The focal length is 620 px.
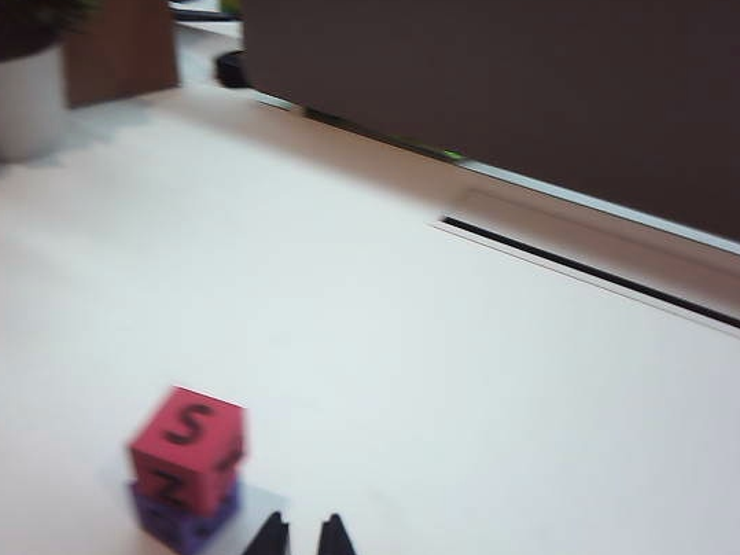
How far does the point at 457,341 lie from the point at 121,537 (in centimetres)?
32.8

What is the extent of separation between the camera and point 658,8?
62.5cm

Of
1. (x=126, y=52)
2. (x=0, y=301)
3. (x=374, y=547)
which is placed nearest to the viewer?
(x=374, y=547)

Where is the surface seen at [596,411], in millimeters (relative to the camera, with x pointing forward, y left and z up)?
(536, -194, -115)

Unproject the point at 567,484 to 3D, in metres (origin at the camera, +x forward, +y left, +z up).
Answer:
(0.477, -0.151, -0.158)

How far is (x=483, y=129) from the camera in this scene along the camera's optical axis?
80.5 centimetres

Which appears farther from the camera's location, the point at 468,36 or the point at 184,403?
the point at 468,36

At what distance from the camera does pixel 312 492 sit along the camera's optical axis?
1.493 ft

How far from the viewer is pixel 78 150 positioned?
844 millimetres

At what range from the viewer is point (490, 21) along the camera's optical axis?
0.721 metres

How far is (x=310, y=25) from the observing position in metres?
0.858

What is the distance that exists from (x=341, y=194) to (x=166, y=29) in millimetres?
429

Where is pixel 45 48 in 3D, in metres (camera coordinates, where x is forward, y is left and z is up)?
(0.779, 0.400, 0.282)

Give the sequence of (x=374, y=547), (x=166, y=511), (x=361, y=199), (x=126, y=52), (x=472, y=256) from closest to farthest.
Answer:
(x=166, y=511) → (x=374, y=547) → (x=472, y=256) → (x=361, y=199) → (x=126, y=52)

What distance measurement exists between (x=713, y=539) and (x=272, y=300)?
1.382 feet

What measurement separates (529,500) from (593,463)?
2.72 inches

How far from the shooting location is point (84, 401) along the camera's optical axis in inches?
19.97

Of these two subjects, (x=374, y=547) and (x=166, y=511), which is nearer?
(x=166, y=511)

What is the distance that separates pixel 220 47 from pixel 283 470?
3.079 ft

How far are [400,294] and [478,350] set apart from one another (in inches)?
4.12

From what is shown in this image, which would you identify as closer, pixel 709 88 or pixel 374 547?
pixel 374 547

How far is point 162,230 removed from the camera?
70.8 centimetres

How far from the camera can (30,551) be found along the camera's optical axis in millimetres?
406
